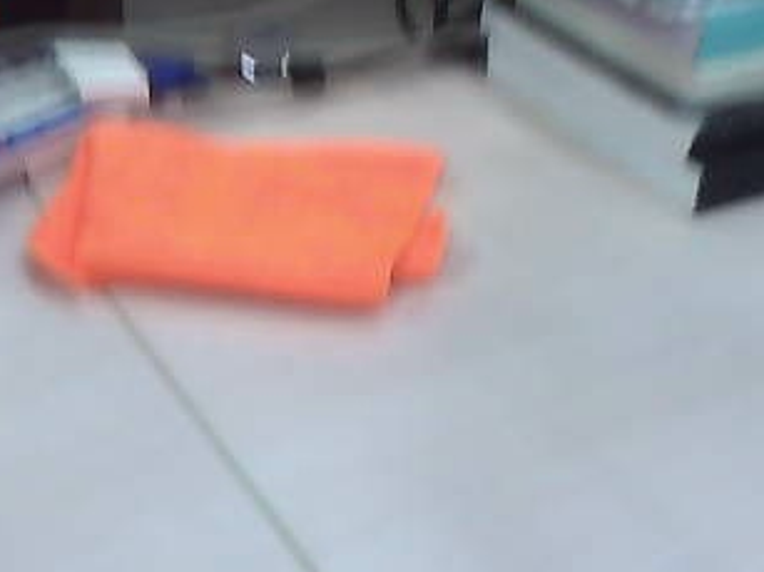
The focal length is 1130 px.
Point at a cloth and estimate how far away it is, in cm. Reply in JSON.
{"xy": [160, 205], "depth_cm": 55.8}
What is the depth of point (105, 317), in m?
0.52
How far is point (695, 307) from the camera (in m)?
0.57
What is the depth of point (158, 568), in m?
0.40
